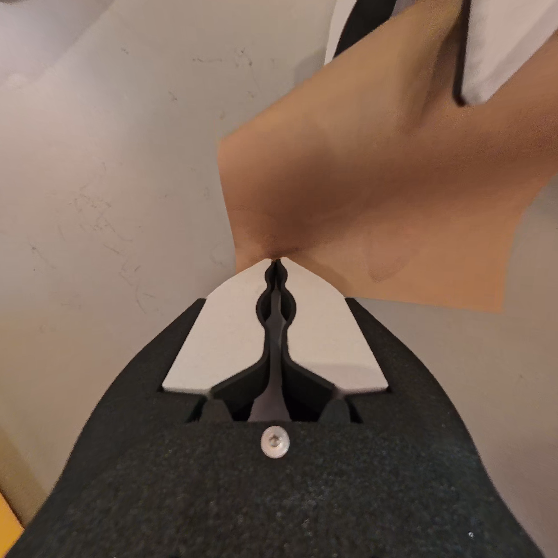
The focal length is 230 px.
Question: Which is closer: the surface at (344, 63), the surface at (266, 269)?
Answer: The surface at (344, 63).

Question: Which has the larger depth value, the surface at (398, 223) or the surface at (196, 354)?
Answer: The surface at (398, 223).

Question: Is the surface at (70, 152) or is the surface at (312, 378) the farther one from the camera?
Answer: The surface at (70, 152).

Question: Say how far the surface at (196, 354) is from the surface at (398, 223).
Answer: Roughly 12.6 centimetres.

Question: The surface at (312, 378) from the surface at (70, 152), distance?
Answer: Roughly 22.3 centimetres.

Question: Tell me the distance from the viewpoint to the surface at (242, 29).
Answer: Roughly 16.0 centimetres.

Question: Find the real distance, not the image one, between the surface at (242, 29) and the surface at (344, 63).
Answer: Roughly 13.4 centimetres.

